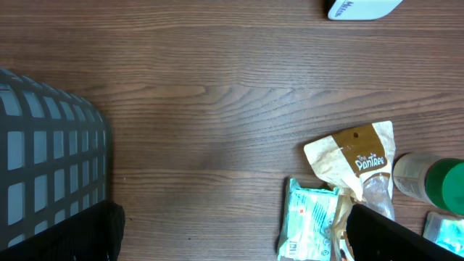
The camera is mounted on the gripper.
1. Were the white barcode scanner exchanged with an item placed at the very middle of the picture, in which direction, right or left, would the white barcode scanner be carried?
left
2. If the grey basket at (54, 129) were slid straight up to the top edge of the photo, would it still be in the left half?
yes
3. If arms enter from the left and right edges of the photo and the nearer arm always does the grasp, should the right arm take the white barcode scanner?
yes
